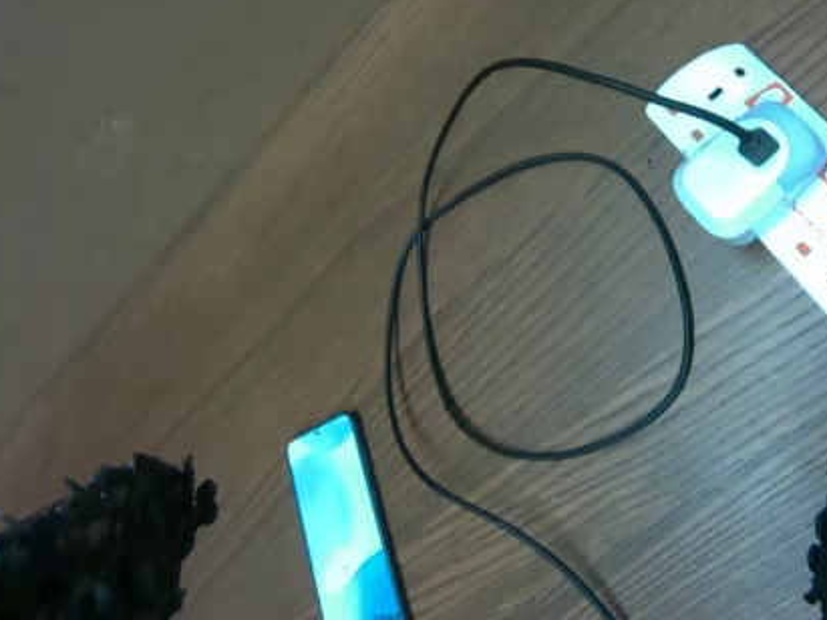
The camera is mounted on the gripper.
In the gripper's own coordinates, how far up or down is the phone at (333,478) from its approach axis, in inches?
11 in down.
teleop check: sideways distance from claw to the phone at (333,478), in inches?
5 in left.
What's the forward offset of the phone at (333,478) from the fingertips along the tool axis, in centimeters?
30 cm.
